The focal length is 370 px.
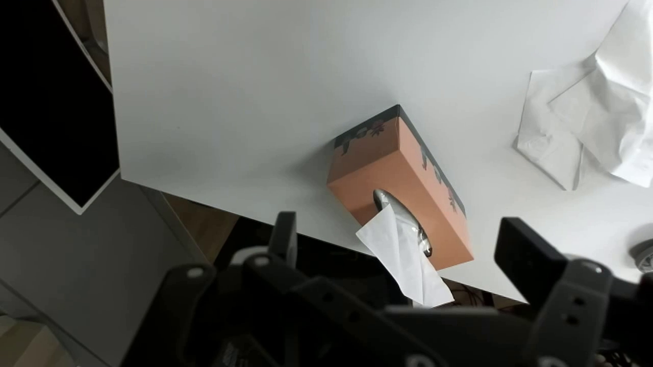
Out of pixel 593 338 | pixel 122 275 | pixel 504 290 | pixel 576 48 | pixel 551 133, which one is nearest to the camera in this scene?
pixel 593 338

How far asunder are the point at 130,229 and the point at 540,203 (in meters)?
1.65

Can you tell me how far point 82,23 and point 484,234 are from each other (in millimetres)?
1400

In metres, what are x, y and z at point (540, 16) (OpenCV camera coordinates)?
(0.259, -0.207, 0.458)

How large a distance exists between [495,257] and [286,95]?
469 mm

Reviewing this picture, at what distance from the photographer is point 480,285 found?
2.623 feet

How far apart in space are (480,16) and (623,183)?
1.207 feet

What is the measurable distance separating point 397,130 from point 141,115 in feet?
1.45

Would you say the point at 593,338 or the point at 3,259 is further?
the point at 3,259

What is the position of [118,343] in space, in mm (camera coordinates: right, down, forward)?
(-885, 668, 1576)

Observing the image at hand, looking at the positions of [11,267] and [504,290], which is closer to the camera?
[504,290]

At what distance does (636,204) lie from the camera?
61.5cm

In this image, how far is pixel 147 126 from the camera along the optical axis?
0.66 metres

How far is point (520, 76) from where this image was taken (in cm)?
50.7

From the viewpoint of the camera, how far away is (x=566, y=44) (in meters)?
0.47

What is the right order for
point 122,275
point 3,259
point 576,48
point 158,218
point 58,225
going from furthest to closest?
point 158,218 > point 122,275 > point 58,225 > point 3,259 > point 576,48

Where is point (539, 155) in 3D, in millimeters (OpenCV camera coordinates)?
(320, -45, 569)

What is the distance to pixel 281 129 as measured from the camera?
61.8cm

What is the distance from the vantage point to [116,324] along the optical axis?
1575mm

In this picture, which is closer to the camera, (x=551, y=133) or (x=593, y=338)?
(x=593, y=338)

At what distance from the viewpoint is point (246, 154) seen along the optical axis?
66.1 cm

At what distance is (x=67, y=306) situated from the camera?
1.34m

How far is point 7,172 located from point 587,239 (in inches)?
59.78
